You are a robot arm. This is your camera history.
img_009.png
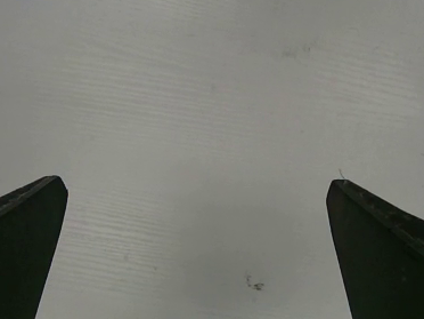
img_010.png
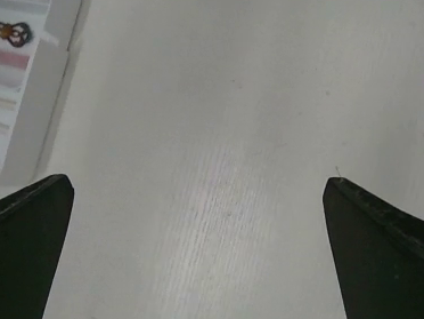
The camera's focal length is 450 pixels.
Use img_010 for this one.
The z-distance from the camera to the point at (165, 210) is 14.4 inches.
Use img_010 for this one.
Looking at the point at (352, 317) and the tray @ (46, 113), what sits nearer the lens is the point at (352, 317).
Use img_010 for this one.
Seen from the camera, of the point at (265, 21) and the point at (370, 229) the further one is the point at (265, 21).
